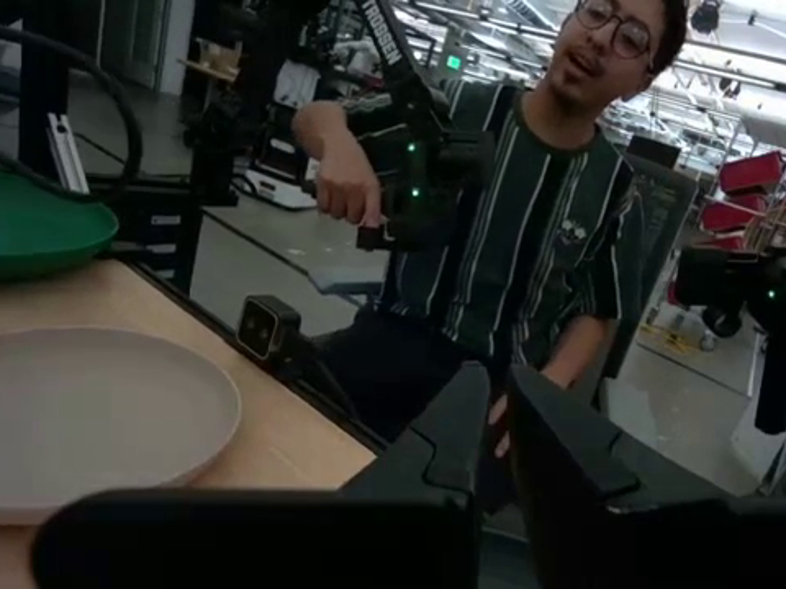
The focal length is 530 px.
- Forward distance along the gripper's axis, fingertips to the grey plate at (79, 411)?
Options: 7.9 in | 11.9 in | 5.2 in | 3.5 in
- 7.9 in
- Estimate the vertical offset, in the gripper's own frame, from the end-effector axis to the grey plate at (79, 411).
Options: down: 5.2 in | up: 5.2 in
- down: 5.2 in
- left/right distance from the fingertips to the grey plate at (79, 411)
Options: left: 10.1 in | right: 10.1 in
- left: 10.1 in
